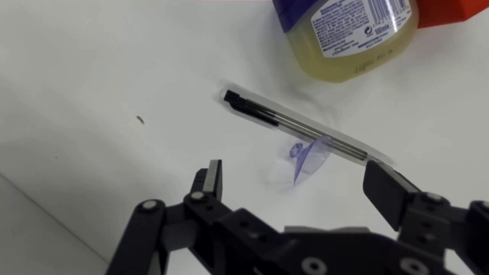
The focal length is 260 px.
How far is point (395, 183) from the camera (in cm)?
12.6
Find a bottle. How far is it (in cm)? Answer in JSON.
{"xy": [353, 40], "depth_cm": 14.2}
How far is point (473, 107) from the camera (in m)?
0.201
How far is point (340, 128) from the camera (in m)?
0.203
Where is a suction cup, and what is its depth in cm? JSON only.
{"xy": [311, 159], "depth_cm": 21.0}
